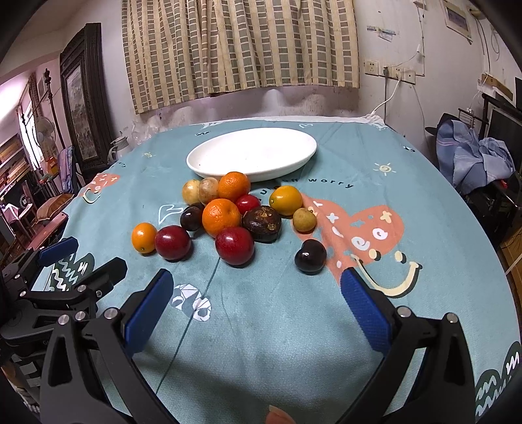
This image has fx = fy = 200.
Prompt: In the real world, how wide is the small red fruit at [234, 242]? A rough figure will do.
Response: 0.04 meters

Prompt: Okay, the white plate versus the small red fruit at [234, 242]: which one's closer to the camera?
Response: the small red fruit

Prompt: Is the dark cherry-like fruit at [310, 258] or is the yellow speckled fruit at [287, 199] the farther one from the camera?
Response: the yellow speckled fruit

